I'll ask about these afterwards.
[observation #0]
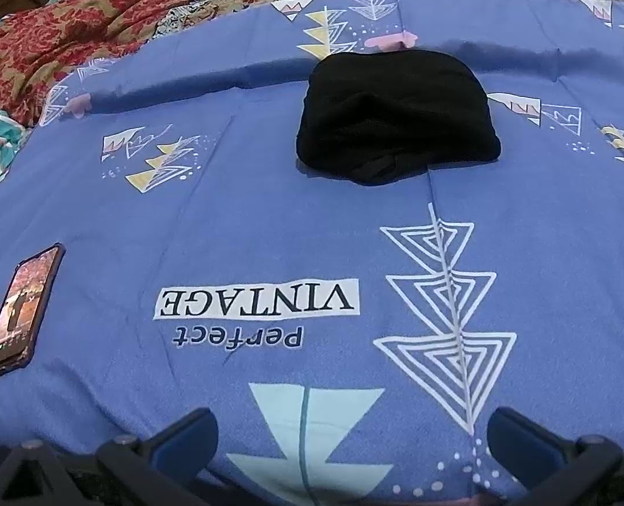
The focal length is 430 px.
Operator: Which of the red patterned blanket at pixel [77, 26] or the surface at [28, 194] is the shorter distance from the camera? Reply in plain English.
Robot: When the red patterned blanket at pixel [77, 26] and the surface at [28, 194] are compared by distance to the camera, the closer is the surface at [28, 194].
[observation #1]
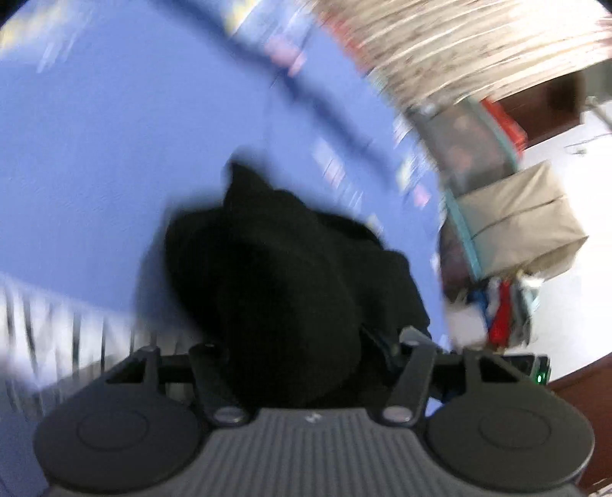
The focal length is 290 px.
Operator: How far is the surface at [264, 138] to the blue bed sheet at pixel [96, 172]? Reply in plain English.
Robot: The surface at [264, 138] and the blue bed sheet at pixel [96, 172] are 22.6 centimetres apart.
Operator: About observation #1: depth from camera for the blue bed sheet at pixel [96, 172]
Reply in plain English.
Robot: The blue bed sheet at pixel [96, 172] has a depth from the camera of 13.3 centimetres.
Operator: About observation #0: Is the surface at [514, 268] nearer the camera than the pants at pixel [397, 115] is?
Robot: Yes
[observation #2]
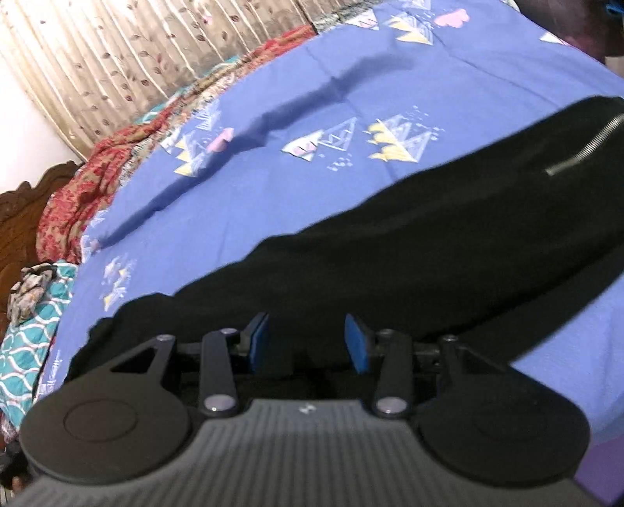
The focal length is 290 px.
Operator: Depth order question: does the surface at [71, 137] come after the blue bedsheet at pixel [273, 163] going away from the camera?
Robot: Yes
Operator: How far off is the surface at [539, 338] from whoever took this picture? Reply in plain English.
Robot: The scene depth at the surface at [539, 338] is 11.4 centimetres.
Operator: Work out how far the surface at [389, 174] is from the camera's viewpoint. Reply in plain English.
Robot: From the viewpoint of this photo, the surface at [389, 174] is 27.1 centimetres away.
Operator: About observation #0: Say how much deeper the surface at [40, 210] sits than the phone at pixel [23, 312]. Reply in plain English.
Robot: From the viewpoint, the surface at [40, 210] is farther than the phone at pixel [23, 312] by approximately 15.5 centimetres.
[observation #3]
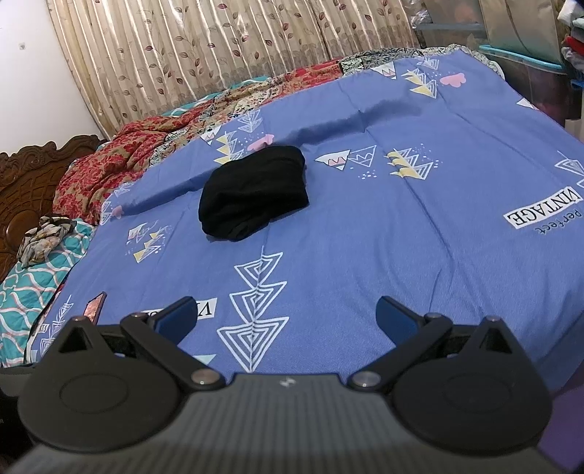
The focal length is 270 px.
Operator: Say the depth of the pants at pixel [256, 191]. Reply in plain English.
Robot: From the lens, the pants at pixel [256, 191] are about 46.8 centimetres away.
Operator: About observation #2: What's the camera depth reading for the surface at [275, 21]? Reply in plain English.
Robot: In camera coordinates, the surface at [275, 21] has a depth of 99.7 centimetres.
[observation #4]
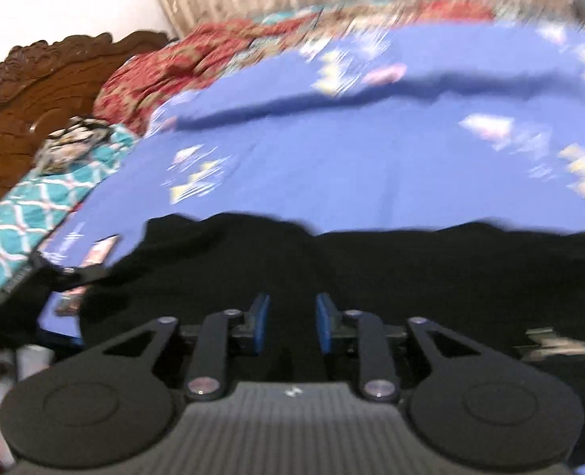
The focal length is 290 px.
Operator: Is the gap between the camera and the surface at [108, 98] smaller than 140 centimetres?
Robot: Yes
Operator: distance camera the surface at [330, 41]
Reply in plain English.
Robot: From the viewpoint of this photo, the surface at [330, 41] is 55.9 centimetres away.
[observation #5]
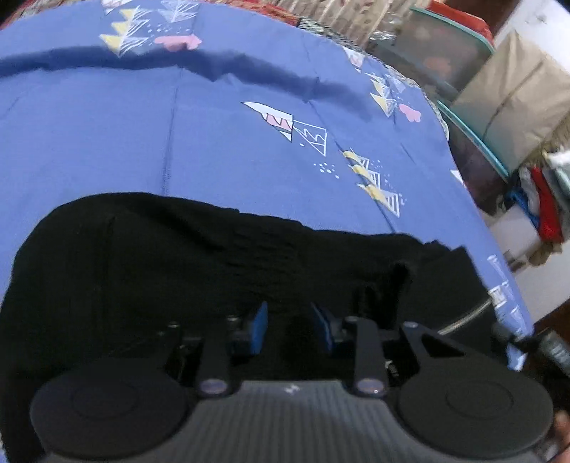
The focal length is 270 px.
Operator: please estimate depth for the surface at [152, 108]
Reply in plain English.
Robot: The range from the camera to the surface at [152, 108] is 26.5 centimetres.
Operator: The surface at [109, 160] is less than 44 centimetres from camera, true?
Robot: Yes
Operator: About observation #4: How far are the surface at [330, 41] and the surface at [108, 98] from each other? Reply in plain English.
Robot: The distance of the surface at [330, 41] from the surface at [108, 98] is about 79.0 centimetres.
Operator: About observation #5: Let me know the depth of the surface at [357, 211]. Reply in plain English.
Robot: Seen from the camera, the surface at [357, 211] lies at a depth of 30.5 centimetres.
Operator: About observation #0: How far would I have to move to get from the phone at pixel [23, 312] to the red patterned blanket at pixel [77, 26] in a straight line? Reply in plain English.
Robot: The real-world distance between the phone at pixel [23, 312] and the red patterned blanket at pixel [77, 26] is approximately 79.1 centimetres.
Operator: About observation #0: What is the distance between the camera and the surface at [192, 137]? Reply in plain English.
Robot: The surface at [192, 137] appears at a camera distance of 56.1 centimetres.
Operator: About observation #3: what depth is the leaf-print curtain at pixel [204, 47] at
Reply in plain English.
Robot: Along the camera's viewing axis, the leaf-print curtain at pixel [204, 47] is 115.3 centimetres out.
